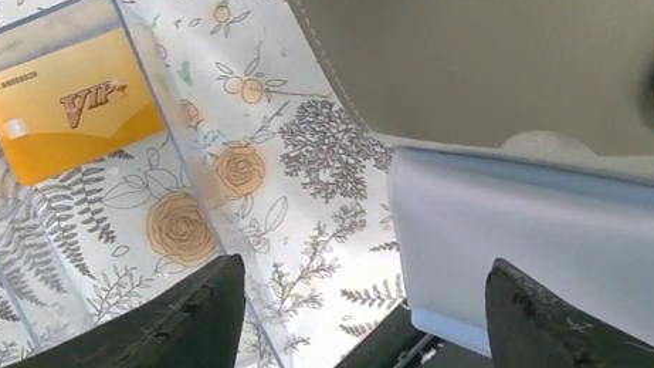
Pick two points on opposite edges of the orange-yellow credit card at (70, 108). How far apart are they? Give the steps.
Physical span ≈ 5.5 cm
Opposite edges: (48, 54), (92, 159)
Span in pixels = √((92 - 48)² + (159 - 54)²) = 114 px
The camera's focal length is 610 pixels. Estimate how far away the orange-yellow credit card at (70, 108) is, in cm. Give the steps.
Distance from the camera = focal length × physical span / span in pixels = 610 × 5.5 / 114 = 29.4 cm
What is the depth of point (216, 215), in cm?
32.7
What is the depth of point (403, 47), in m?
0.136
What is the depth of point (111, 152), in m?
0.316
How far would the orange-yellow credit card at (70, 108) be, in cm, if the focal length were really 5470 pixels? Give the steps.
Distance from the camera = focal length × physical span / span in pixels = 5470 × 5.5 / 114 = 263.9 cm
